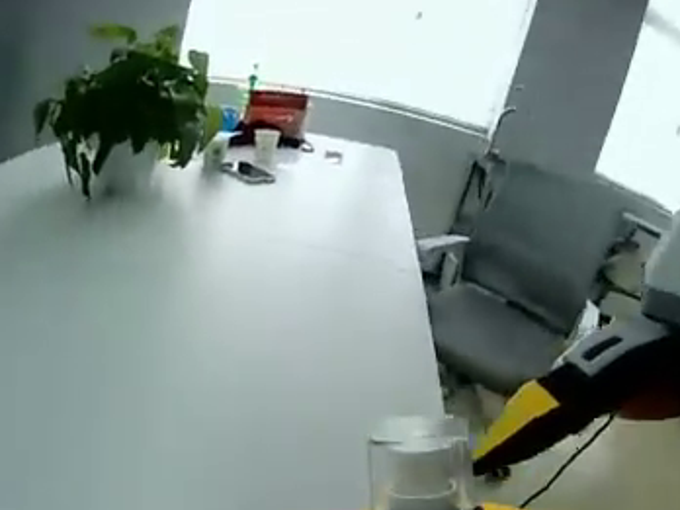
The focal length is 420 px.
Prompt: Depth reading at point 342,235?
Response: 0.74 m from the camera.

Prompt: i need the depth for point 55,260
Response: Approximately 0.50 m.

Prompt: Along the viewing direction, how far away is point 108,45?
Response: Looks like 1.95 m.

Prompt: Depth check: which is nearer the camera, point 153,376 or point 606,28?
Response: Point 153,376 is closer.

